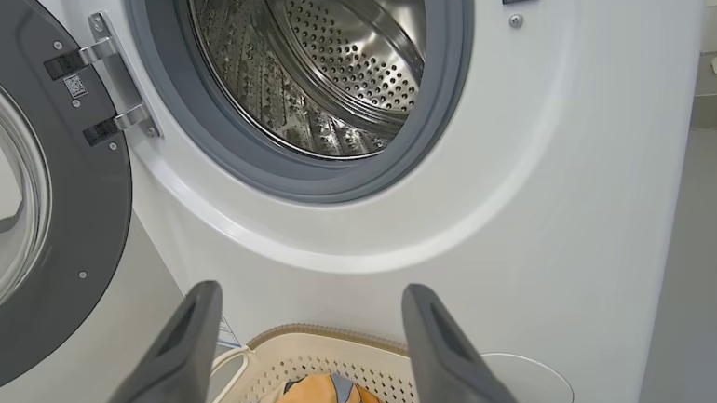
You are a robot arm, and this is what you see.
**Question:** Would you say pixel (x=230, y=263) sits under 14 inches away from the camera? Yes or no?
**Answer:** No.

**Question:** how far past pixel (x=534, y=226) is pixel (x=311, y=238), depth-wise
(in inches)
**Answer:** 5.3

**Question:** Please give distance of pixel (x=80, y=44) from pixel (x=534, y=226). (in inches)
**Answer:** 18.3

